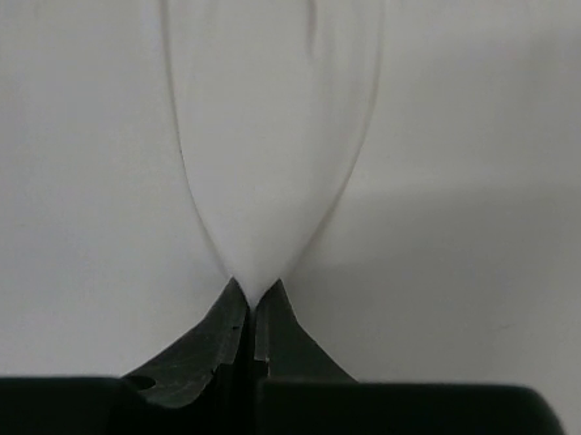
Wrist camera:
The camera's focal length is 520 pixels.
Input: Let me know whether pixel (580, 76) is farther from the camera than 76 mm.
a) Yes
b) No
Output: a
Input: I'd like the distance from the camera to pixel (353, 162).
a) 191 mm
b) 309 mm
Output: a
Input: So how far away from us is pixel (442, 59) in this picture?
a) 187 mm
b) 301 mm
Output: a
